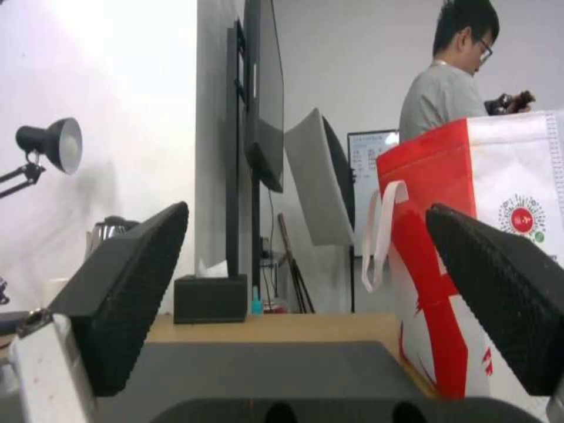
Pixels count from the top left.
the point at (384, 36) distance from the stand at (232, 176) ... 2.66m.
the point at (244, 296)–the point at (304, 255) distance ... 2.61m.
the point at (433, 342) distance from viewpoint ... 0.38m.
